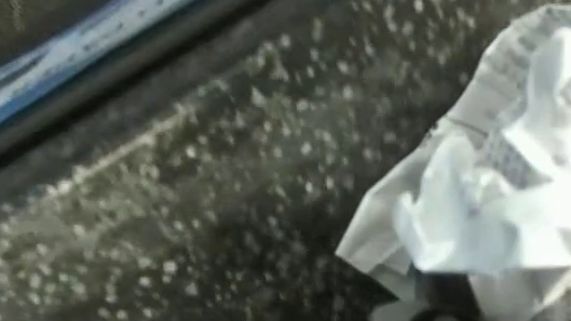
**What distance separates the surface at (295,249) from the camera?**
roughly 6.6 inches

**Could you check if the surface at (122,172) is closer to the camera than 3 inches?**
no

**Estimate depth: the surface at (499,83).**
roughly 5.8 inches

